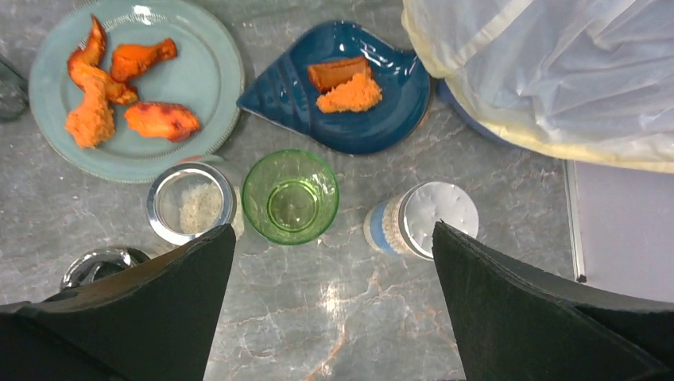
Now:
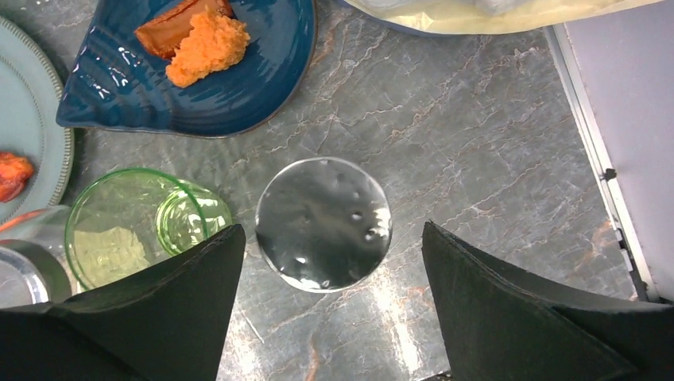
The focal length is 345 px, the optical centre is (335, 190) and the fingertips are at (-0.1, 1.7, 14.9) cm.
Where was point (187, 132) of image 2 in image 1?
[319, 141]
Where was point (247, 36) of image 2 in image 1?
[380, 97]
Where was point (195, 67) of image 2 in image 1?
[342, 104]
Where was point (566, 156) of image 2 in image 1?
[558, 251]
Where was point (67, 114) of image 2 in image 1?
[243, 100]
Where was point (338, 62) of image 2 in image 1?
[427, 134]
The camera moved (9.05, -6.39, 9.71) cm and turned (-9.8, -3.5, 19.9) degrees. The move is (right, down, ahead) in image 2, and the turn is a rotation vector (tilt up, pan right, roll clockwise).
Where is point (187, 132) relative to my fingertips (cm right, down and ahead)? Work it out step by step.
In image 1: (319, 141)
Lens distortion: small
Without the rotation = (319, 141) rotated by (9.8, 3.5, -19.9) degrees = (313, 85)
Disparity in x = 313 - 187 = 126 px
Pixels from centre = 313 - 335 = -22 px
Depth = (focal length × move right - pixels from centre × move ahead) / disparity = (345 × 9.05 - (-22) × 9.71) / 126 = (3122.25 - (-213.62)) / 126 = 3335.87 / 126 = 26.5 cm
Right of the camera = (x - centre x) × depth / focal length = (187 - 335) × 26.5 / 345 = -11.4 cm
Down from the camera = (y - centre y) × depth / focal length = (132 - 190) × 26.5 / 345 = -4.5 cm
Offset = (right, down, depth) - fingertips = (-11.4, -4.5, 26.5) - (-0.1, 1.7, 14.9) = (-11.3, -6.2, 11.6) cm
Between the fingers? no
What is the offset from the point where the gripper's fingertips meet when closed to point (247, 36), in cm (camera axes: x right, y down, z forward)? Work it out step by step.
In image 1: (380, 97)
Lens distortion: small
Without the rotation = (380, 97) rotated by (9.8, 3.5, -19.9) degrees = (357, 16)
Disparity in x = 357 - 247 = 110 px
Pixels from centre = 357 - 335 = 22 px
Depth = (focal length × move right - pixels from centre × move ahead) / disparity = (345 × 9.05 - 22 × 9.71) / 110 = (3122.25 - 213.62) / 110 = 2908.63 / 110 = 26.4 cm
Right of the camera ≈ -6.8 cm
Down from the camera ≈ -12.0 cm
Offset = (right, down, depth) - fingertips = (-6.8, -12.0, 26.4) - (-0.1, 1.7, 14.9) = (-6.7, -13.7, 11.5) cm
Between the fingers? no
